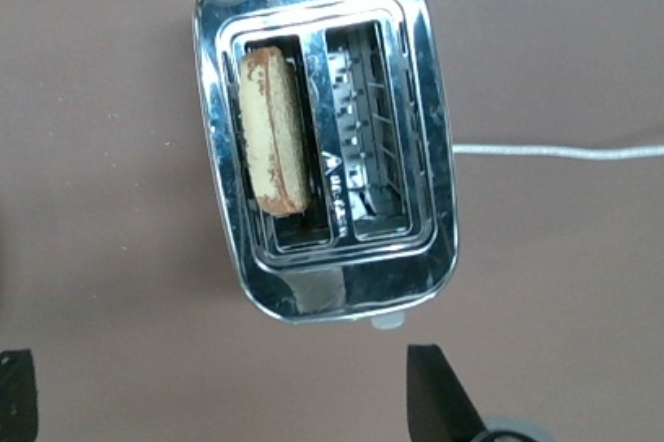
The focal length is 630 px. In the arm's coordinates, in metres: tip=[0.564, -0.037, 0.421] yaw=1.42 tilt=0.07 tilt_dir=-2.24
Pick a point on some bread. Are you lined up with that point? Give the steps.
Bread: pixel (275, 127)
Going straight down, the gripper lands at: (265, 203)
Error right in the picture ≈ 0.007 m
Error up in the picture ≈ 0.043 m
Picture right, in the arm's axes = (cos(yaw), sin(yaw)) = (cos(1.42), sin(1.42)) = (0.150, 0.989)
Picture up, in the arm's axes = (-sin(yaw), cos(yaw)) = (-0.989, 0.150)
Move = error right × picture right + error up × picture up = 0.007 × (0.150, 0.989) + 0.043 × (-0.989, 0.150) = (-0.041, 0.013) m
Goal = tip + move = (0.564, -0.037) + (-0.041, 0.013) = (0.523, -0.024) m
Distance to move = √((-0.041)² + 0.013²) = 0.043 m
Lined up (within 0.02 m)? 0.043 ≥ 0.02, so no
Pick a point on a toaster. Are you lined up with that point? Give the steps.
Toaster: pixel (326, 127)
Going straight down, the gripper lands at: (265, 203)
Error right in the picture ≈ 0.037 m
Error up in the picture ≈ 0.041 m
Picture right, in the arm's axes = (cos(yaw), sin(yaw)) = (cos(1.42), sin(1.42)) = (0.150, 0.989)
Picture up, in the arm's axes = (-sin(yaw), cos(yaw)) = (-0.989, 0.150)
Move = error right × picture right + error up × picture up = 0.037 × (0.150, 0.989) + 0.041 × (-0.989, 0.150) = (-0.035, 0.043) m
Goal = tip + move = (0.564, -0.037) + (-0.035, 0.043) = (0.529, 0.006) m
Distance to move = √((-0.035)² + 0.043²) = 0.055 m
Lined up (within 0.02 m)? 0.055 ≥ 0.02, so no
